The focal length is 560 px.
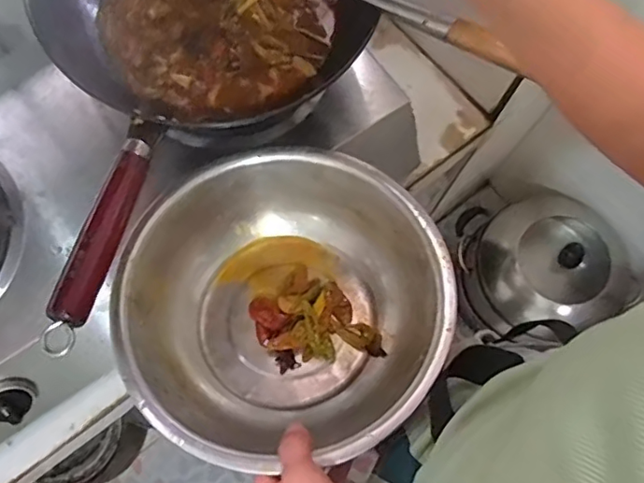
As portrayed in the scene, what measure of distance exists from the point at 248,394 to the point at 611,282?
88.1 centimetres

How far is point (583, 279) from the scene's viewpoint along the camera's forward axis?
112.5 centimetres

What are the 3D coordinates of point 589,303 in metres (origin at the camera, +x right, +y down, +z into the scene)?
(0.518, 0.121, 1.115)

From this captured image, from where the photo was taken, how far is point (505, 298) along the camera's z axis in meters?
1.113

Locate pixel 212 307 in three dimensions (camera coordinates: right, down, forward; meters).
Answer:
(-0.111, 0.067, 0.560)

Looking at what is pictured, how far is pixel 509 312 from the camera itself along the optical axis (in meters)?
1.074

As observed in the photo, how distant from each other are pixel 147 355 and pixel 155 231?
11.3 centimetres

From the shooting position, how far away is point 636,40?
1.167 feet

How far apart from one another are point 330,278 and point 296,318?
0.060m

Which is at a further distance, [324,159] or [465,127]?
[465,127]

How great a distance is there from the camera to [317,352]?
531mm

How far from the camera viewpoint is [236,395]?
0.520m

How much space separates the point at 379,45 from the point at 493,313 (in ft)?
1.915

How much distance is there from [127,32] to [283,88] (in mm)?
174

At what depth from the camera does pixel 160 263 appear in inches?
20.24

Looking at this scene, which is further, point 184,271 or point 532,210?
point 532,210

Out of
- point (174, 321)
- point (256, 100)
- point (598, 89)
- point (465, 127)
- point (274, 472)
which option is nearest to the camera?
point (598, 89)

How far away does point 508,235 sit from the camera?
114.9 centimetres

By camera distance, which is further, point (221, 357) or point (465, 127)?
point (465, 127)

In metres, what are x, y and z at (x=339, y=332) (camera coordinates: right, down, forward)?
(0.016, 0.088, 0.543)

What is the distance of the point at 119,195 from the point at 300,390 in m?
0.241

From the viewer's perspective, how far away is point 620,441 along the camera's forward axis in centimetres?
20.7

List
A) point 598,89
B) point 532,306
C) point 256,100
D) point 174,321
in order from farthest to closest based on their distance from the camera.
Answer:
point 532,306 > point 256,100 > point 174,321 > point 598,89
